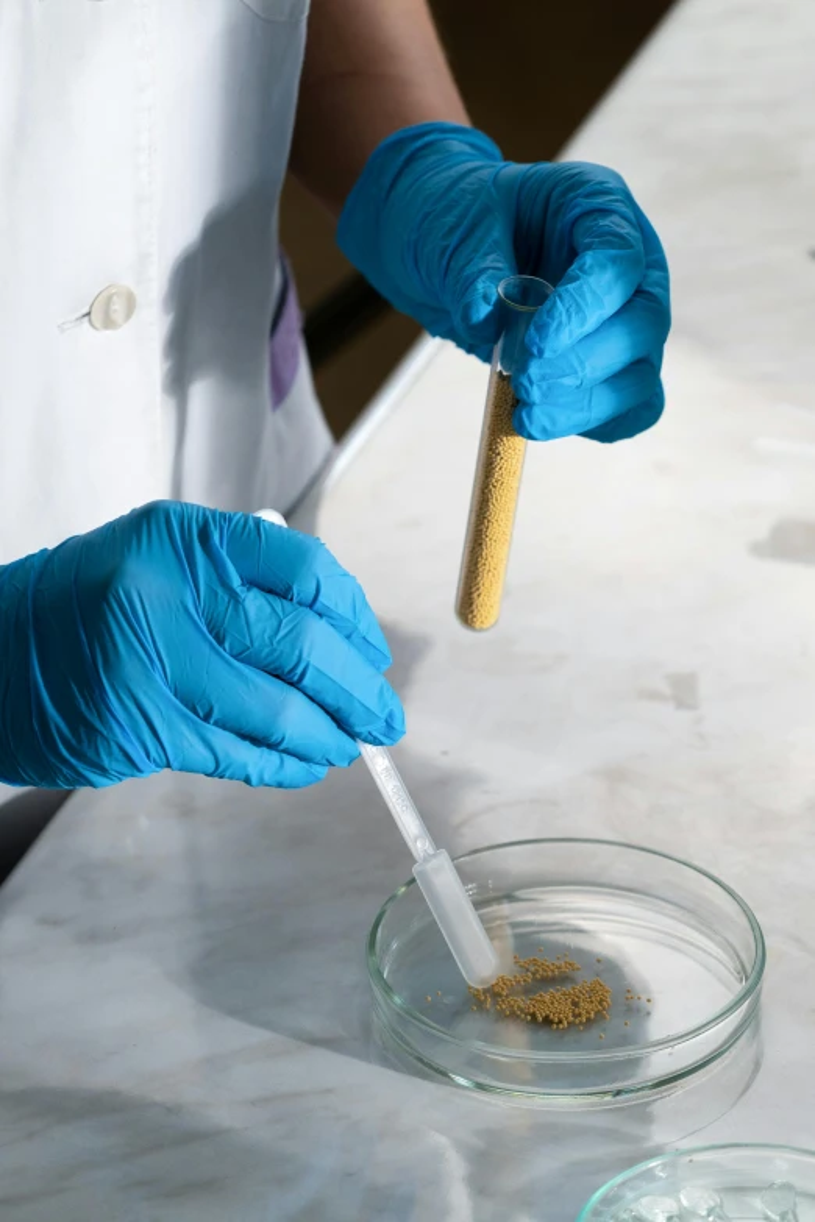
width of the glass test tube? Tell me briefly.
Looks like 0.013 metres.
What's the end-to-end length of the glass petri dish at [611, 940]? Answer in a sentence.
My estimate is 0.097 metres.
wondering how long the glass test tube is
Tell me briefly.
Somewhere around 0.101 metres.
